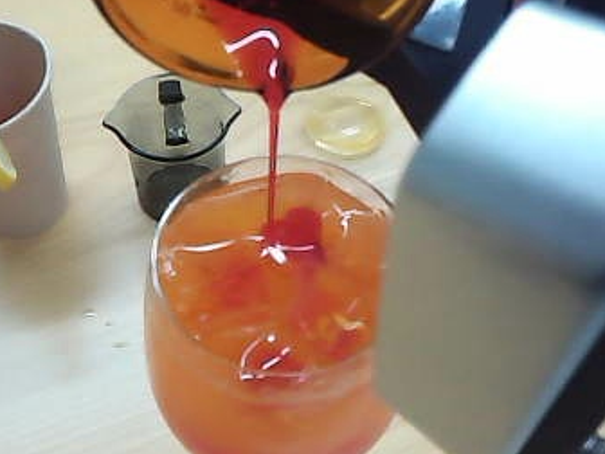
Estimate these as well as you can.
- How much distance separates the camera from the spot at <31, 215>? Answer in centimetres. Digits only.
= 41.9
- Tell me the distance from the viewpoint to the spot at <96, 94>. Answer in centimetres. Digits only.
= 49.8
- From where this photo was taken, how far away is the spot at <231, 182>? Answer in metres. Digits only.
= 0.208
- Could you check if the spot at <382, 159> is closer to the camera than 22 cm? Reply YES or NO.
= NO
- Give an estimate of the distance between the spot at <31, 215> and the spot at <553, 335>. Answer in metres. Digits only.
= 0.381
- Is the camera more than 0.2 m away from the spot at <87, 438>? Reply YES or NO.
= YES
